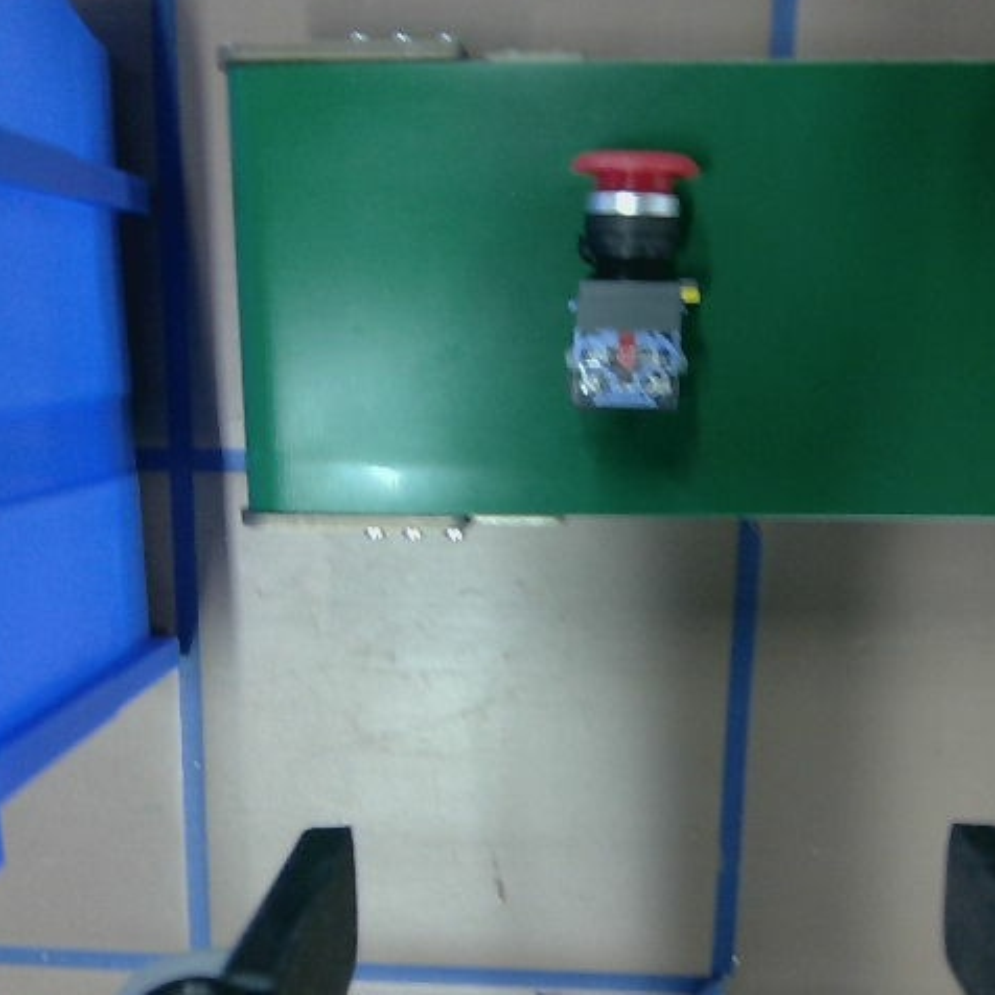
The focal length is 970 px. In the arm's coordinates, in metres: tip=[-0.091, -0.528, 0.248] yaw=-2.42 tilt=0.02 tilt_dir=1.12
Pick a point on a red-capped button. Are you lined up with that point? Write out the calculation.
Red-capped button: pixel (623, 170)
Spot straight below the gripper: (631, 559)
Error right in the picture: about -0.002 m
Error up in the picture: about 0.143 m
Picture right, in the arm's axes = (cos(yaw), sin(yaw)) = (cos(-2.42), sin(-2.42)) = (-0.751, -0.661)
Picture up, in the arm's axes = (-sin(yaw), cos(yaw)) = (0.661, -0.751)
Move = error right * picture right + error up * picture up = -0.002 * (-0.751, -0.661) + 0.143 * (0.661, -0.751) = (0.096, -0.106) m
Target = tip + move = (-0.091, -0.528) + (0.096, -0.106) = (0.005, -0.634) m
Length of the move = sqrt(0.096^2 + (-0.106)^2) = 0.143 m
Lined up (within 0.02 m)? 0.143 >= 0.02, so no
